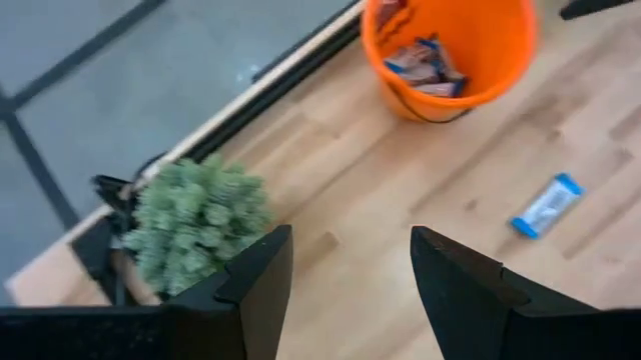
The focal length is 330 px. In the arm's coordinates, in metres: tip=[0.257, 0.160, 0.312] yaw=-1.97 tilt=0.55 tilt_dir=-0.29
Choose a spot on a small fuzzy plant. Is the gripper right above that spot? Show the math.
Small fuzzy plant: pixel (201, 214)
Where the gripper would land: (348, 245)
Error right in the image ≈ -0.141 m
Error up in the image ≈ 0.027 m
Image right, in the arm's axes = (cos(yaw), sin(yaw)) = (cos(-1.97), sin(-1.97)) = (-0.389, -0.921)
Image up, in the arm's axes = (-sin(yaw), cos(yaw)) = (0.921, -0.389)
Move = error right × image right + error up × image up = -0.141 × (-0.389, -0.921) + 0.027 × (0.921, -0.389) = (0.080, 0.119) m
Goal = tip + move = (0.257, 0.160) + (0.080, 0.119) = (0.337, 0.279) m
Distance to move = √(0.080² + 0.119²) = 0.143 m
Lined up (within 0.02 m)? 0.143 ≥ 0.02, so no
